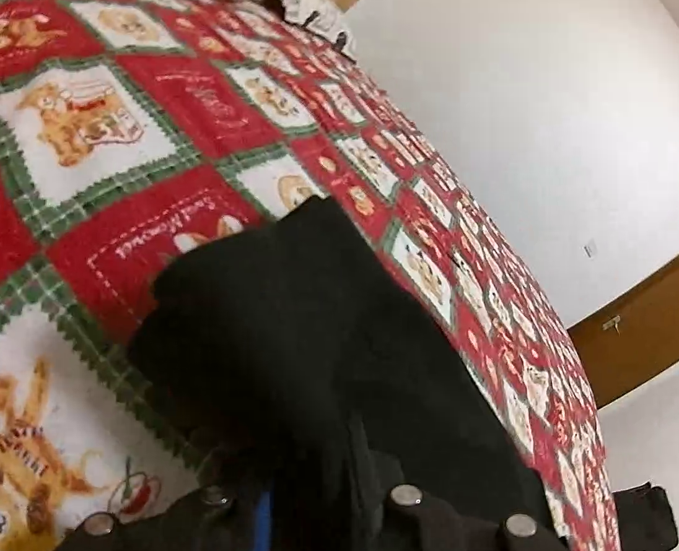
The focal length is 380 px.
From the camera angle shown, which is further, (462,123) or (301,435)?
(462,123)

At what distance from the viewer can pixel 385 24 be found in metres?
1.838

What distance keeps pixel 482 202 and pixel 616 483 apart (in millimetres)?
2200

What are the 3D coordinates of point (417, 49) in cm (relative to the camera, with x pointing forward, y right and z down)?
(188.2, 46.5, -132.1)

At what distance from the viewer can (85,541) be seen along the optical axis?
4.8 cm

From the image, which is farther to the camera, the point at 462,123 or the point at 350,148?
the point at 462,123

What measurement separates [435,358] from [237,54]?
31.5cm

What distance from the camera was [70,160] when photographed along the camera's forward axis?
11.0cm

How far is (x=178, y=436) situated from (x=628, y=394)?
346.9 centimetres

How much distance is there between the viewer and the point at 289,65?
439 millimetres

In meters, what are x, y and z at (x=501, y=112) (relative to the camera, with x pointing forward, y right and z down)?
(1.942, 0.954, -0.977)

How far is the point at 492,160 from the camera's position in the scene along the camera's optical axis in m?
2.074

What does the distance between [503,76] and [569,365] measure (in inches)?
67.05

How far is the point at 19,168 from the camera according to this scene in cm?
9.3

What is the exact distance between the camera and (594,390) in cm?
244.2

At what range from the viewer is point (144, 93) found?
6.39 inches

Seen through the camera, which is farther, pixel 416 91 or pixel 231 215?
pixel 416 91

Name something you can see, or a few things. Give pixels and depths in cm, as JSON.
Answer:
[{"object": "pants", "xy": [321, 338], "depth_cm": 12.3}]
